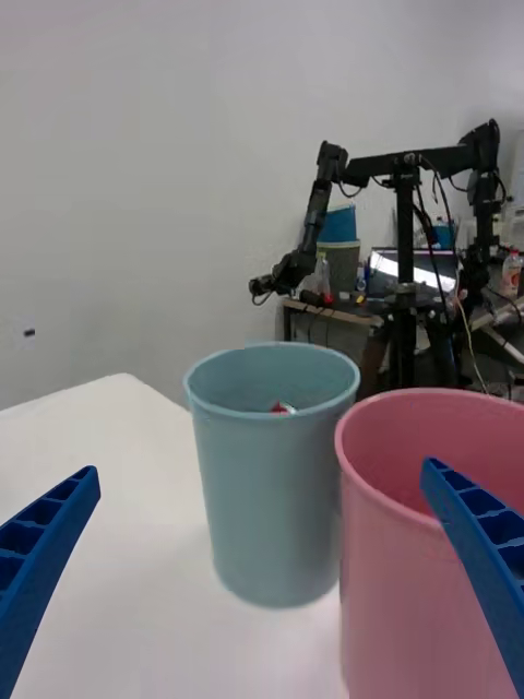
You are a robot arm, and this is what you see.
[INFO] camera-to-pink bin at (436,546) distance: 22 cm
